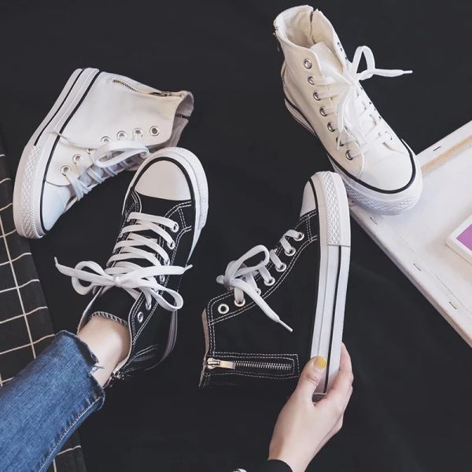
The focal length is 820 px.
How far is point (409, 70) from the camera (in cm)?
101.5
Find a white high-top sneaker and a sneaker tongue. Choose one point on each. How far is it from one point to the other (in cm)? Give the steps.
White high-top sneaker: at (344, 112), depth: about 92.0 cm
Sneaker tongue: at (337, 67), depth: about 92.1 cm
Offset in the image plane: about 5.2 cm
Depth offset = 92.1 - 92.0 = 0.1 cm
Distance = sqrt(offset in the image plane^2 + depth offset^2) = sqrt(5.2^2 + 0.1^2) = 5.2 cm
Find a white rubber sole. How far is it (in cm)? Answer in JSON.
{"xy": [331, 273], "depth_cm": 88.3}
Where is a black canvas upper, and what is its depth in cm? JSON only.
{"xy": [138, 311], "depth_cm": 85.1}
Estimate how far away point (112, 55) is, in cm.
105.8
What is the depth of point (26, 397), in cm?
75.9
